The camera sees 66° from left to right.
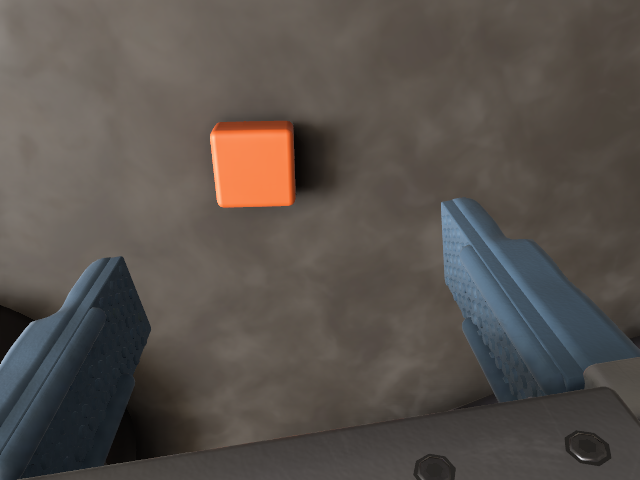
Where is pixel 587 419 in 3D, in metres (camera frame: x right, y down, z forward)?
(0.033, 0.022, 0.060)

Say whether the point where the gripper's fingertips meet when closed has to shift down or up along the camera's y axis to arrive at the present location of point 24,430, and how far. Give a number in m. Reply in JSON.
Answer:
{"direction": "down", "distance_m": 0.026}

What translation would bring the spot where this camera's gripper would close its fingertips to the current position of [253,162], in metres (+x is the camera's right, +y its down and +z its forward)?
(-0.028, -0.052, 0.124)

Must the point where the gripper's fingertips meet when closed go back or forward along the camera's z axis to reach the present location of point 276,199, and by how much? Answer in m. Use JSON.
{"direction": "forward", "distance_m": 0.135}

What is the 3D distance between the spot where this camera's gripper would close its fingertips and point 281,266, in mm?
186

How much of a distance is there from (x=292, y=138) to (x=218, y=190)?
52mm

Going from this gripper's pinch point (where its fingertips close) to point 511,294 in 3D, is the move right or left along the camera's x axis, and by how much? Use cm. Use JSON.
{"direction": "right", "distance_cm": 4.9}

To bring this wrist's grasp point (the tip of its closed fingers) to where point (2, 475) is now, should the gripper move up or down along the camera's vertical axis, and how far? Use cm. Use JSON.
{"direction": "down", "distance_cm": 3.1}

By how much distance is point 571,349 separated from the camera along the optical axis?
0.275 feet

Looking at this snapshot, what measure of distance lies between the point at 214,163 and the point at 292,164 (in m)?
0.044

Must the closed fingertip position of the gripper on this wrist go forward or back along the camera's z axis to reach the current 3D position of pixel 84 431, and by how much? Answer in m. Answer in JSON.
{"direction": "back", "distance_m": 0.043}

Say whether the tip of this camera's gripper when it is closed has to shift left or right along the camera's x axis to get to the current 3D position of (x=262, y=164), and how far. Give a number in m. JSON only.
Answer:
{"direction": "left", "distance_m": 0.023}

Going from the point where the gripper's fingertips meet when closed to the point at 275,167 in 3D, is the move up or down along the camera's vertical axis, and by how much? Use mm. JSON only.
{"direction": "up", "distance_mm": 49}

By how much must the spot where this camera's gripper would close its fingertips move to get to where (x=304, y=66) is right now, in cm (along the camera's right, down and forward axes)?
(0.1, -10.7, 12.7)

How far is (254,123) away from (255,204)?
0.046 metres

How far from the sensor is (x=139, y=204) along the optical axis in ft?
1.025

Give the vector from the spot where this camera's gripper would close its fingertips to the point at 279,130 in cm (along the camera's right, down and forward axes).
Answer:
(-1.3, -6.9, 11.8)

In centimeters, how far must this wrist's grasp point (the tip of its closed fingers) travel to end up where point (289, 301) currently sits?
20.1

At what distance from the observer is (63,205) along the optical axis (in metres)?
0.310

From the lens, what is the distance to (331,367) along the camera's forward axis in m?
0.379
